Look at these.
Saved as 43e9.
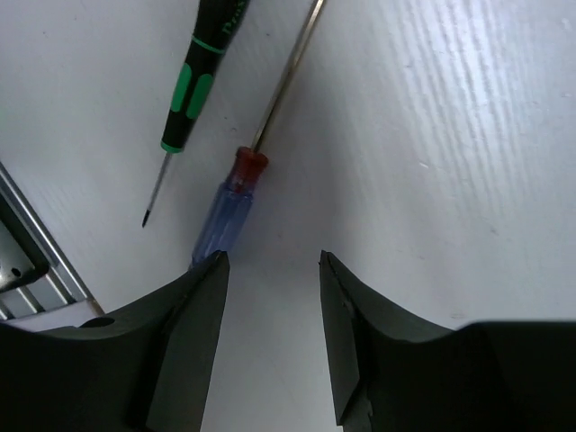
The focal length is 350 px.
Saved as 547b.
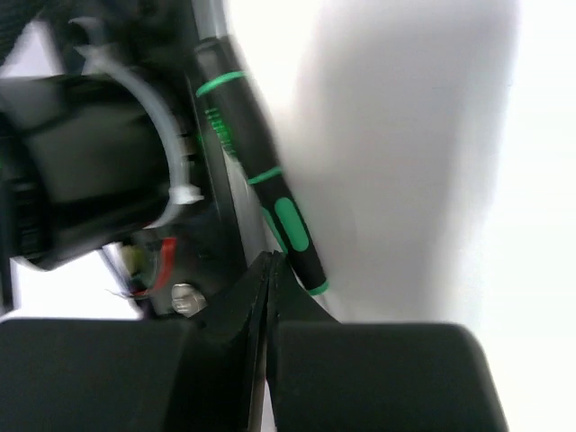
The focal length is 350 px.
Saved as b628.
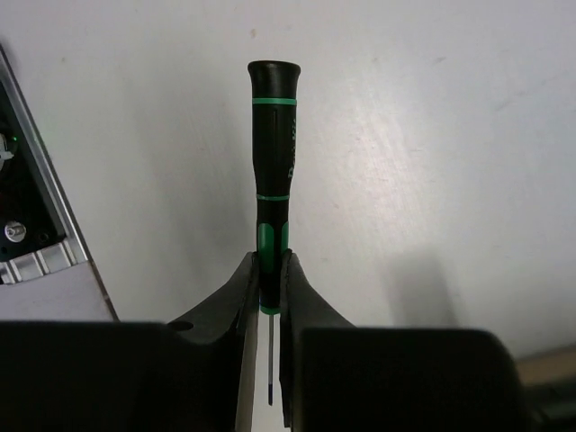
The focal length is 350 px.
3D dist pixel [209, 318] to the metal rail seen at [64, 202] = 29.9 centimetres
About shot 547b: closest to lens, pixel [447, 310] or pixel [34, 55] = Pixel [447, 310]
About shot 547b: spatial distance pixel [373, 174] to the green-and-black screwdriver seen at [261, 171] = 4.0 centimetres
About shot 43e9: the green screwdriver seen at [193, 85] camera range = 14.5 centimetres
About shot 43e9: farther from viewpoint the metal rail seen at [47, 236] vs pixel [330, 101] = The metal rail seen at [47, 236]
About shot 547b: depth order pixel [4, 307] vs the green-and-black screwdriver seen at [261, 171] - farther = The green-and-black screwdriver seen at [261, 171]
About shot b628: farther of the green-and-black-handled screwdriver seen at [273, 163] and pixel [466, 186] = Pixel [466, 186]
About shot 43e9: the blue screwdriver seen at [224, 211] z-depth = 16.5 centimetres
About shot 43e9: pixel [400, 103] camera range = 14.2 centimetres
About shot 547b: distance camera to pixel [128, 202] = 12.2 centimetres
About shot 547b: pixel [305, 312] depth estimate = 8.5 centimetres
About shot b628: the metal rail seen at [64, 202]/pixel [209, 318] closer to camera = Pixel [209, 318]
